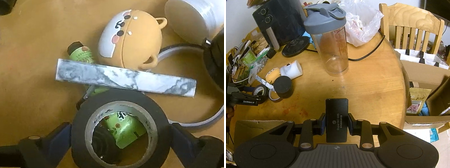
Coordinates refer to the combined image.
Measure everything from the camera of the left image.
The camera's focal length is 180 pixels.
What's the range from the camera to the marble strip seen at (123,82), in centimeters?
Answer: 13.6 cm
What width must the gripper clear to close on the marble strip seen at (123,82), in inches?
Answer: 0.6 in
